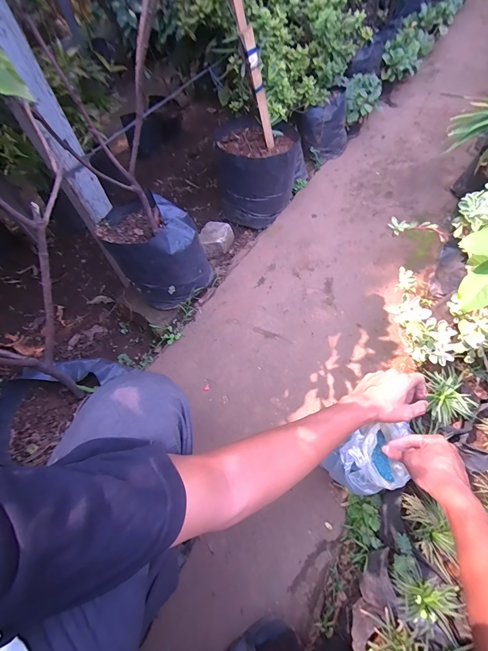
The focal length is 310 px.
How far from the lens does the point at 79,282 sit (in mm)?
1094

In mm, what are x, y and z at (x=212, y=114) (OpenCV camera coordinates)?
(-160, -1084, 1580)

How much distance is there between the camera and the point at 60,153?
62.9 centimetres

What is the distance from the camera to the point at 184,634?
506 millimetres

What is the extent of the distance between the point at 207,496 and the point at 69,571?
0.397 ft

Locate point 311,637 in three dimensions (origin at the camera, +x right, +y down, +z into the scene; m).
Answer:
(0.108, 0.505, 0.498)

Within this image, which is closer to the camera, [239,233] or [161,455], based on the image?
[161,455]

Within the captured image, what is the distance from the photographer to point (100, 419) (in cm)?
30.8

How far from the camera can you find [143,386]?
1.085ft

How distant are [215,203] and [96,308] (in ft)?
1.97

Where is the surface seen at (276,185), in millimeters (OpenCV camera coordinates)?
(103, -443, 974)

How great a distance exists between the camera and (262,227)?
3.506ft

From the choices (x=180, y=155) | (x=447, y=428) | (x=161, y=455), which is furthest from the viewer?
(x=180, y=155)

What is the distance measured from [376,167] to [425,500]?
3.627 ft

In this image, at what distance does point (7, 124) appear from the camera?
3.432 feet

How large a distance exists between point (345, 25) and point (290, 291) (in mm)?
829

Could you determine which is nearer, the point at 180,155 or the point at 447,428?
the point at 447,428

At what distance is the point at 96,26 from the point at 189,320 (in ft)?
6.40

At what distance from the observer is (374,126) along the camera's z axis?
1.25m

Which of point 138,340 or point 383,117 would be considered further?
point 383,117

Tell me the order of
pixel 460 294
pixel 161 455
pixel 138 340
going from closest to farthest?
pixel 161 455, pixel 460 294, pixel 138 340

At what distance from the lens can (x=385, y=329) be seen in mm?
780

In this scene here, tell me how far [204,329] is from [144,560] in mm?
607
